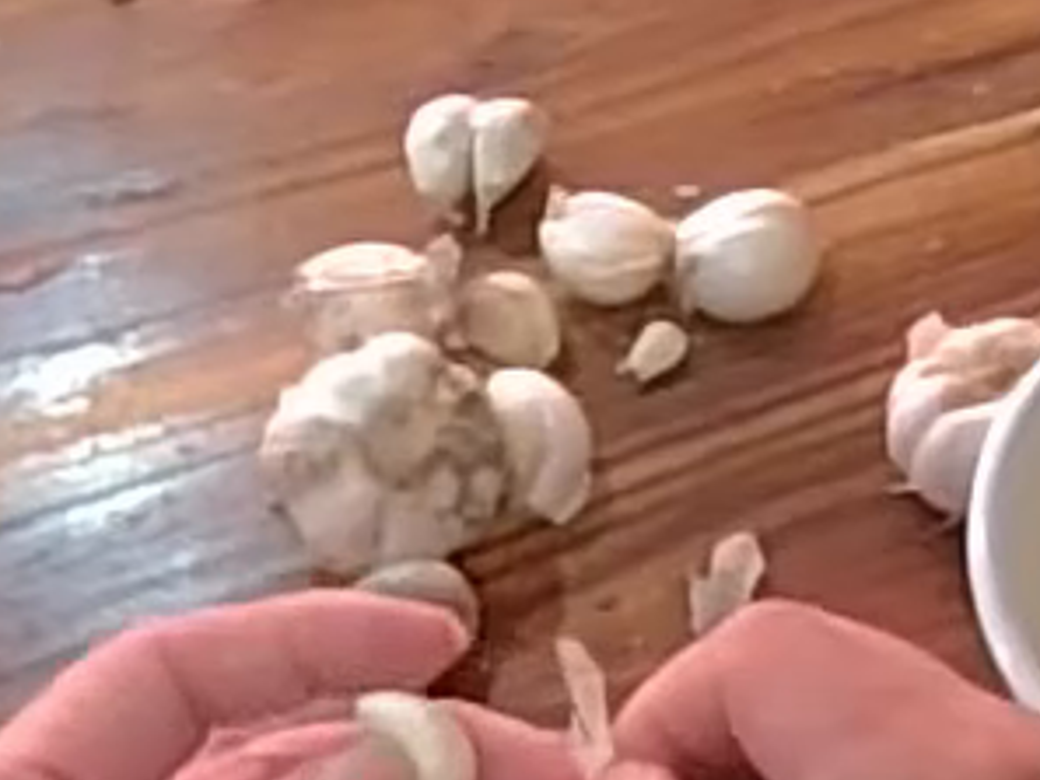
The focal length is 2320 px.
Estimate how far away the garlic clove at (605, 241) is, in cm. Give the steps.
Edge pixels: (537, 248), (673, 248)
Actual size ≈ 3.3 cm
Size in the image = 673 - 537 = 136 px
Depth = focal length × actual size / size in the image = 2320 × 3.3 / 136 = 56.3 cm
